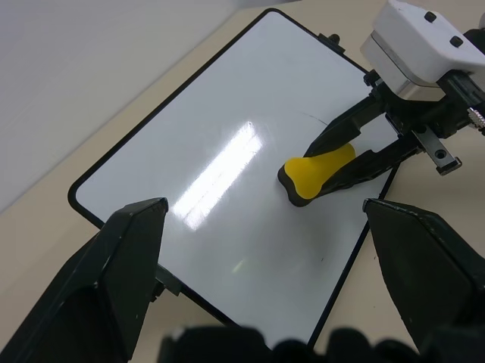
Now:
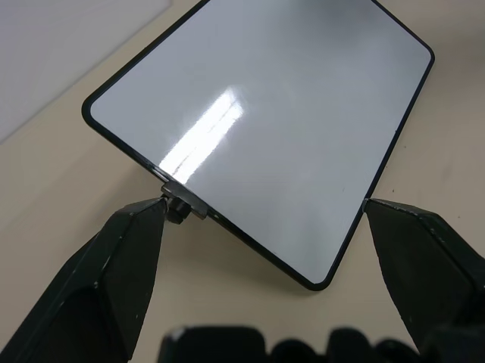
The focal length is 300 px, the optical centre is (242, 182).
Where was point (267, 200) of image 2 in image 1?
[242, 274]
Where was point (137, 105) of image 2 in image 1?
[119, 187]
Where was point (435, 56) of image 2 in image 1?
hidden
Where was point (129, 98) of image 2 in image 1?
[113, 181]
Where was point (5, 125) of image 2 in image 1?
[19, 186]
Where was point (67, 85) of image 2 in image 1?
[76, 146]
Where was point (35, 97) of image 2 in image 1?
[47, 159]
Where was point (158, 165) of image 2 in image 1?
hidden
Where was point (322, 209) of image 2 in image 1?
[300, 281]
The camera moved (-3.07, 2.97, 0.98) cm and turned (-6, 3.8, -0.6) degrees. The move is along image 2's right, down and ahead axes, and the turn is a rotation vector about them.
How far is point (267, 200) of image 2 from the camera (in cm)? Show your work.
Same point in image 1: (242, 274)
Lens distortion: small
With the camera's turn undone = (242, 274) rotated by (6, -3.8, 0.6) degrees = (222, 241)
Parallax in x = 222 - 267 = -45 px
Pixels from centre = 222 - 242 = -20 px
Depth = (focal length * move right - pixels from centre * move ahead) / parallax = (300 * (-3.07) - (-20) * 0.98) / (-45) = (-921 - (-19.6)) / (-45) = -901.4 / (-45) = 20.0 cm
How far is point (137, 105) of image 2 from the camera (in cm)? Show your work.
Same point in image 1: (119, 187)
Lens distortion: small
With the camera's turn undone = (119, 187) rotated by (6, -3.8, 0.6) degrees = (95, 154)
Parallax in y = 154 - 105 = 49 px
Pixels from centre = 154 - 182 = -28 px
Depth = (focal length * move down - pixels from centre * move ahead) / parallax = (300 * 2.97 - (-28) * 0.98) / 49 = (891 - (-27.44)) / 49 = 918.44 / 49 = 18.7 cm
